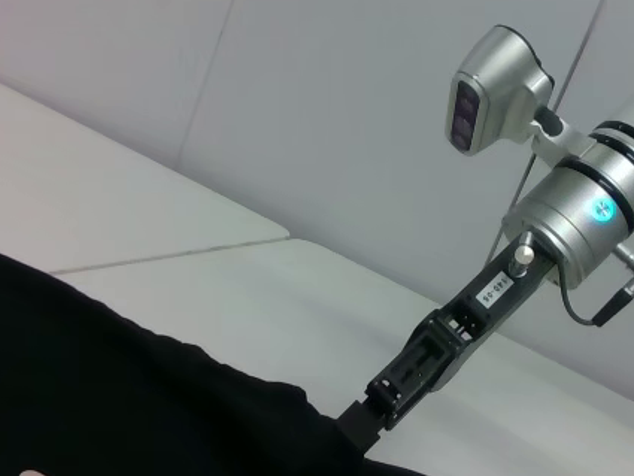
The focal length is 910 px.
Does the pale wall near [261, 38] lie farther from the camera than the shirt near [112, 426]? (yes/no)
Yes.
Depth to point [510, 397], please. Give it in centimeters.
Maybe 70.3 cm.
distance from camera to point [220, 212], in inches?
The camera is 35.0 in from point [220, 212].
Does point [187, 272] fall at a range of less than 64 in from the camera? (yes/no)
Yes.
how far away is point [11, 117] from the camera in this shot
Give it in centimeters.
Looks like 93.6 cm.
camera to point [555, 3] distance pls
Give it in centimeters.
The camera is 79.7 cm from point [555, 3].
